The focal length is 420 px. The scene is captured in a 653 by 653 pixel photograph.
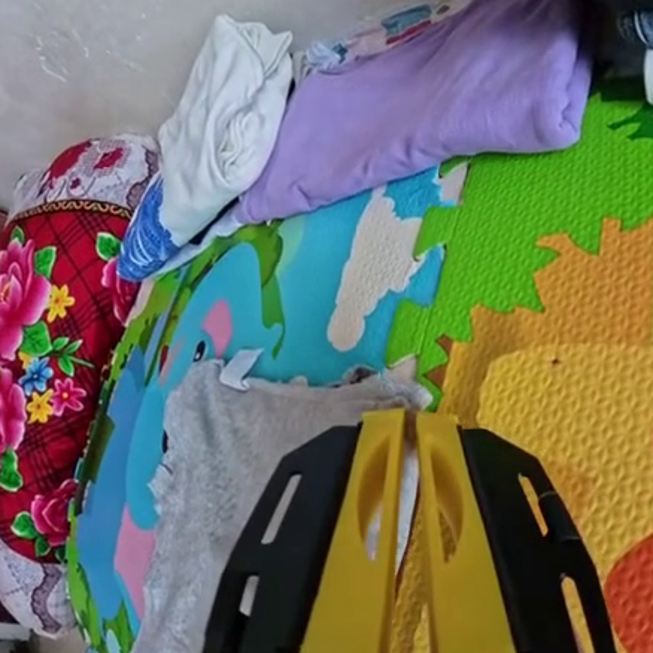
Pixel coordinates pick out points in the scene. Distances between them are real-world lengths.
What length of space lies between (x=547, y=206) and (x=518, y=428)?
175 millimetres

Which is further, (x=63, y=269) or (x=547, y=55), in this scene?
(x=63, y=269)

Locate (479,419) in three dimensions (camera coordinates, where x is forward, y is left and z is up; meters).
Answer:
(0.251, -0.097, -0.057)

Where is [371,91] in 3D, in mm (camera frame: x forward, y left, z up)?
(525, -47, 312)

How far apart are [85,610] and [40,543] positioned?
0.22 metres

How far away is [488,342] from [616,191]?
0.482 feet

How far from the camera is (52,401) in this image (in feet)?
3.00

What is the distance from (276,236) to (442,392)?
0.39 meters

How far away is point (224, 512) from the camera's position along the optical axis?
393mm

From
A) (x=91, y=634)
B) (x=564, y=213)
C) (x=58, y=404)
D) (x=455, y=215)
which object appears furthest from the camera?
(x=58, y=404)

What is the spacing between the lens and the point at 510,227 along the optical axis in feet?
1.00

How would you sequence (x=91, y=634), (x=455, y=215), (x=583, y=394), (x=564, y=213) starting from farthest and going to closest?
1. (x=91, y=634)
2. (x=455, y=215)
3. (x=564, y=213)
4. (x=583, y=394)

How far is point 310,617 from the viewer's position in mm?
59

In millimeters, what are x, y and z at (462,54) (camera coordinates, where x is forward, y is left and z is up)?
(375, -121, 281)

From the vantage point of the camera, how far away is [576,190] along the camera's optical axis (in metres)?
0.28

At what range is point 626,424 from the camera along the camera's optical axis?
18.3cm

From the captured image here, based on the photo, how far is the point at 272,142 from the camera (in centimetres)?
62.3

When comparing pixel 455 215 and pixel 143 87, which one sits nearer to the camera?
pixel 455 215

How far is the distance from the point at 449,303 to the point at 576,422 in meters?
0.14

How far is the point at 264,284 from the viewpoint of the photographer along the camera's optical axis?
560 mm

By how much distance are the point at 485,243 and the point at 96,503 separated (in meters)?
0.86

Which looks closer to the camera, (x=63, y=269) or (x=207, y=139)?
(x=207, y=139)

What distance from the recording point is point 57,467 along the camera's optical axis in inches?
34.37
